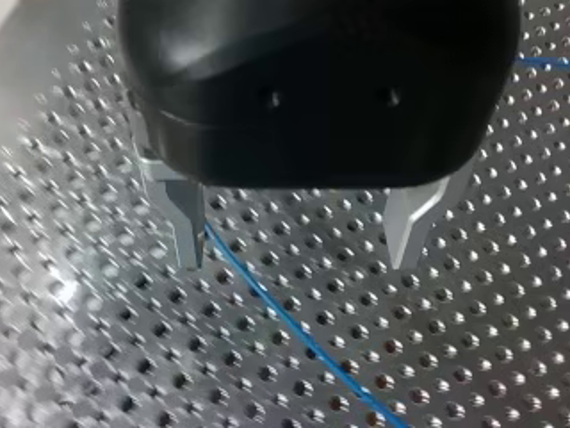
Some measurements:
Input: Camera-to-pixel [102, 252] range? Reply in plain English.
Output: Along the camera's viewing axis, pixel [102, 252] is 0.297 m out.
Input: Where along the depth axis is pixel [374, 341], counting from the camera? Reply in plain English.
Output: From the lens, pixel [374, 341] is about 0.302 m away.
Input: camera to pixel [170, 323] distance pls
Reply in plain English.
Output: The distance between the lens and pixel [170, 323] is 0.289 m.
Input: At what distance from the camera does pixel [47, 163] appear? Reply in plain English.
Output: The estimated depth of pixel [47, 163] from the camera is 0.312 m.
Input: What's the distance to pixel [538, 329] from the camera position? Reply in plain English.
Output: The camera sees pixel [538, 329] at a depth of 0.319 m.
